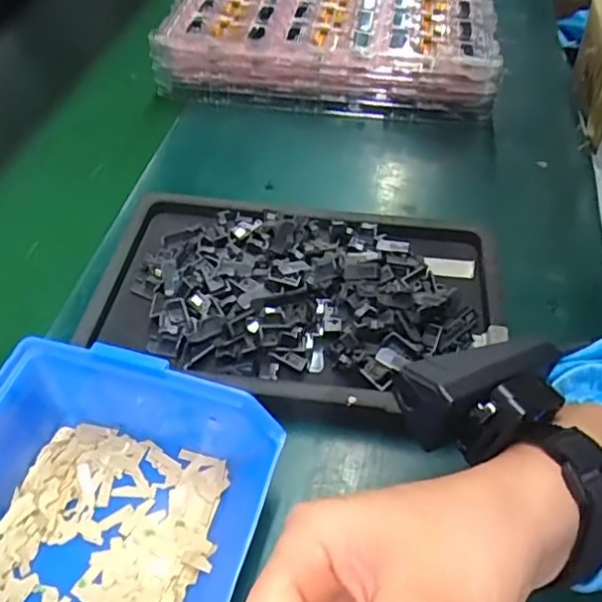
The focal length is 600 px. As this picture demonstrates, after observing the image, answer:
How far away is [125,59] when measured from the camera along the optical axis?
0.57 meters

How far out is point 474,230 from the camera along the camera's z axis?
41.6 centimetres

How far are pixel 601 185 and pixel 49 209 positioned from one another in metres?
0.49

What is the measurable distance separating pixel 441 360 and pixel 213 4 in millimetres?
444

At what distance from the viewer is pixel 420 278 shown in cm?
38.1

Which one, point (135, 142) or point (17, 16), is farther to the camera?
point (17, 16)

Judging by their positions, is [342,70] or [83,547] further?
[342,70]

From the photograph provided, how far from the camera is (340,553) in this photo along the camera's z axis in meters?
0.19

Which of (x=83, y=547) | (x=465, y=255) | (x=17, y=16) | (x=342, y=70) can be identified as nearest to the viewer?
(x=83, y=547)

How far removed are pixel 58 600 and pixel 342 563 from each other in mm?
157

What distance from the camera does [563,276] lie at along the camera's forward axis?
0.41 m

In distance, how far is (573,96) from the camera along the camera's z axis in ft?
1.79

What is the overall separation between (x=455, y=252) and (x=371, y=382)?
13.0cm

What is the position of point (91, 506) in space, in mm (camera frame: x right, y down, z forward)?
(-104, 102, 295)

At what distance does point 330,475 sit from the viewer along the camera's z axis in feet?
1.04

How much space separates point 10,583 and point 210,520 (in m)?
0.09

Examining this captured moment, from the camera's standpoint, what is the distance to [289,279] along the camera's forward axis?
0.37 meters

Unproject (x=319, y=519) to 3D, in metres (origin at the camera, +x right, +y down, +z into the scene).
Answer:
(0.006, 0.071, 0.195)

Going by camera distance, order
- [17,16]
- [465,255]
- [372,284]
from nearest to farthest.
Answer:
[372,284], [465,255], [17,16]

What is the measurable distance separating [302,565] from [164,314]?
0.20 meters

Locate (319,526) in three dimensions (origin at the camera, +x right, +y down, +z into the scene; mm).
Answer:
(6, 73, 193)

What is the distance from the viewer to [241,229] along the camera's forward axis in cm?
39.8

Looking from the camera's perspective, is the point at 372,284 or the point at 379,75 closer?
the point at 372,284
